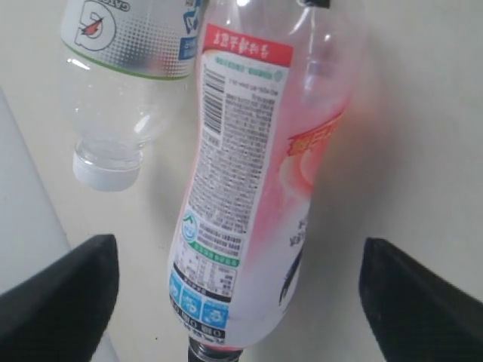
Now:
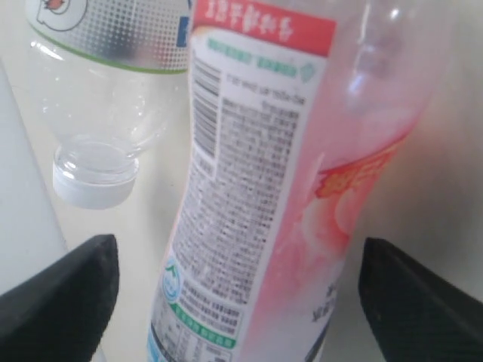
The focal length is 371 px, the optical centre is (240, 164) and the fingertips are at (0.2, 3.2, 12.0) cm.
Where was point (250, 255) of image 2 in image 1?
[247, 198]
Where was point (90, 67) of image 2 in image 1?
[116, 76]
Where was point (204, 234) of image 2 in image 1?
[214, 188]
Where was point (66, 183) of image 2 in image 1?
[86, 169]
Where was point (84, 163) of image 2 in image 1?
[101, 153]
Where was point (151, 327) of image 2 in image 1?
[173, 266]
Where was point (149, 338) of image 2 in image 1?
[172, 274]
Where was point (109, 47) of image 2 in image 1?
[130, 61]
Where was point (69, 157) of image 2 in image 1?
[89, 149]
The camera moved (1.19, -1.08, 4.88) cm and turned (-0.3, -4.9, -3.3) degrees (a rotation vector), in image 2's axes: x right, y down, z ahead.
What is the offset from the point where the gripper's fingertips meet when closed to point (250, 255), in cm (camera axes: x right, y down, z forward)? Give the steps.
Match in image 1: (247, 198)
Lens distortion: small
Corrected for the turn = (247, 198) rotated by (0.3, 4.9, 3.3) degrees = (277, 197)
Disparity in y = 197 - 255 = -58 px
Pixels from centre = 197 - 164 = 33 px
Depth = (focal length · move down - pixels from centre · move ahead) / disparity = (371 · (-1.08) - 33 · 4.88) / (-58) = (-400.68 - 161.04) / (-58) = -561.72 / (-58) = 9.7 cm
Right of the camera = (x - centre x) · depth / focal length = (250 - 240) · 9.7 / 371 = 0.3 cm
Down from the camera = (y - centre y) · depth / focal length = (255 - 164) · 9.7 / 371 = 2.4 cm
From the fingertips = (right, down, depth) - fingertips = (0.3, 2.4, 9.7) - (0.2, 3.2, 12.0) = (0.1, -0.8, -2.3) cm
Would the fingertips close on that exact spot? maybe
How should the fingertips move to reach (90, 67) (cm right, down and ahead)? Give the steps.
Match in image 1: (116, 76)
Lens distortion: small
Corrected for the turn = (116, 76) rotated by (0.3, 4.9, 3.3) degrees = (155, 70)
Disparity in x = 155 - 90 = 65 px
Pixels from centre = 155 - 240 = -85 px
Depth = (focal length · move right - pixels from centre · move ahead) / disparity = (371 · 1.19 - (-85) · 4.88) / 65 = (441.49 - (-414.8)) / 65 = 856.29 / 65 = 13.2 cm
Right of the camera = (x - centre x) · depth / focal length = (90 - 240) · 13.2 / 371 = -5.3 cm
Down from the camera = (y - centre y) · depth / focal length = (67 - 164) · 13.2 / 371 = -3.5 cm
From the fingertips = (right, down, depth) - fingertips = (-5.3, -3.5, 13.2) - (0.2, 3.2, 12.0) = (-5.5, -6.7, 1.2) cm
Would the fingertips close on that exact spot? no
